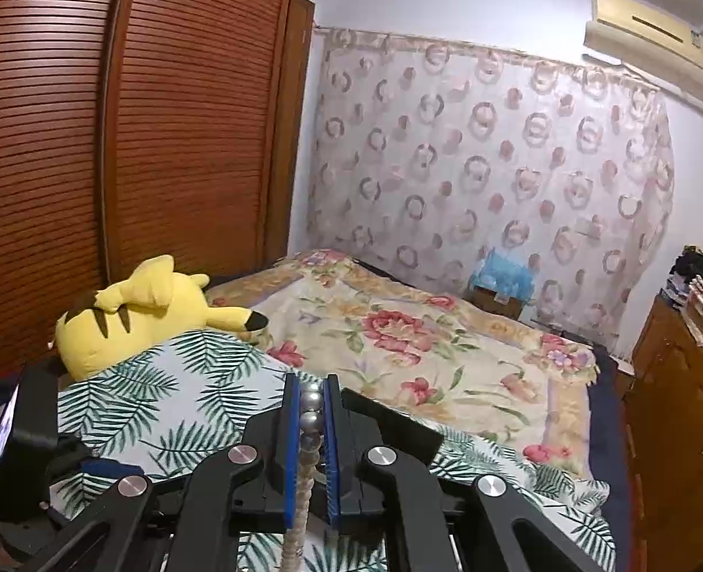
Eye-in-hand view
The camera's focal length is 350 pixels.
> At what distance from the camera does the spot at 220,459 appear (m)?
0.070
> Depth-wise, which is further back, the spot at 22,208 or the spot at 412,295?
spot at 412,295
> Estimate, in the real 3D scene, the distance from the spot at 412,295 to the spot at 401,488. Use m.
1.446
